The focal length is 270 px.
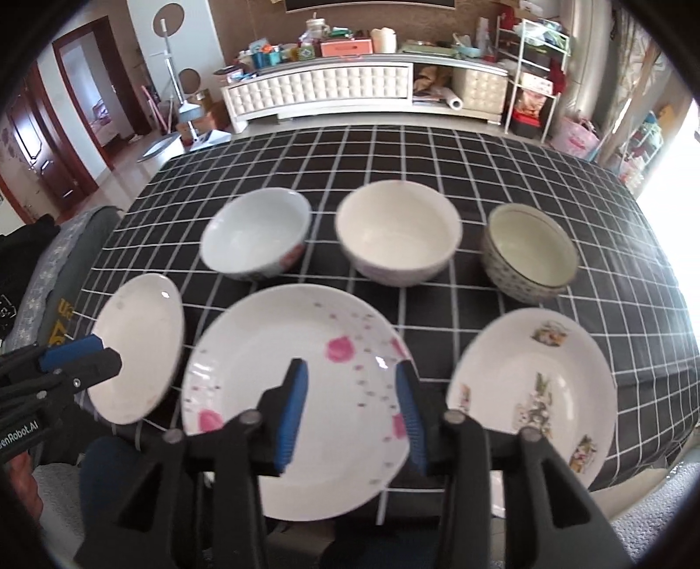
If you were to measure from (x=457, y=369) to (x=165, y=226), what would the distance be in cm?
45.8

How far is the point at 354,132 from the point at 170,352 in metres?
0.46

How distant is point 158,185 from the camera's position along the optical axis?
442 mm

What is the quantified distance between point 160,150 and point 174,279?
1.58 m

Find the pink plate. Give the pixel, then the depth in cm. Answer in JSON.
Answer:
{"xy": [328, 409], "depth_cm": 20.2}

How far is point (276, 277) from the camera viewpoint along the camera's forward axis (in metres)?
0.28

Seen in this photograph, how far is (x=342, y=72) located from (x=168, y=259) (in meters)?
1.49

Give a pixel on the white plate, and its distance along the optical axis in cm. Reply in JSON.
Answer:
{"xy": [140, 346], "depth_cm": 23.9}

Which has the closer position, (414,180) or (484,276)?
(484,276)

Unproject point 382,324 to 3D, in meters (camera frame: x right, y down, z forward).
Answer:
(0.024, 0.021, 0.203)

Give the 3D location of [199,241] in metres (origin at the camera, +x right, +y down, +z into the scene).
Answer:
(-0.210, -0.077, 0.323)

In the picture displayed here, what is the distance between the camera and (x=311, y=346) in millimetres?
228

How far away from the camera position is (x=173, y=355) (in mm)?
219

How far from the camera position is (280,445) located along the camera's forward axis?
2.63 inches

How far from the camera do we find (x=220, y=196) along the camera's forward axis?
0.37 m

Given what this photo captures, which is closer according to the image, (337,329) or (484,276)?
(337,329)

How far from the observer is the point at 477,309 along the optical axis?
0.24 meters

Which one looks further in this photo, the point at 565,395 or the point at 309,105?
the point at 309,105

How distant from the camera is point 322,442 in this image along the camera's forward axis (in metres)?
0.19
